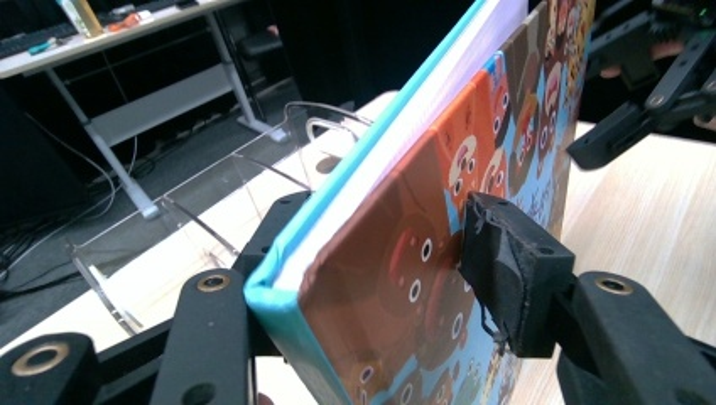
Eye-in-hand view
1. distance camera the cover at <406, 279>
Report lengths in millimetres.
86 millimetres
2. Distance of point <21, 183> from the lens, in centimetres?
146.2 centimetres
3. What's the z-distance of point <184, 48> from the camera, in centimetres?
202.0 centimetres
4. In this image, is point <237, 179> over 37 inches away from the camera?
no
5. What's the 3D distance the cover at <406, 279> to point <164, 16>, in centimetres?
177.4 centimetres
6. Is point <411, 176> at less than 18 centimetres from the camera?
yes
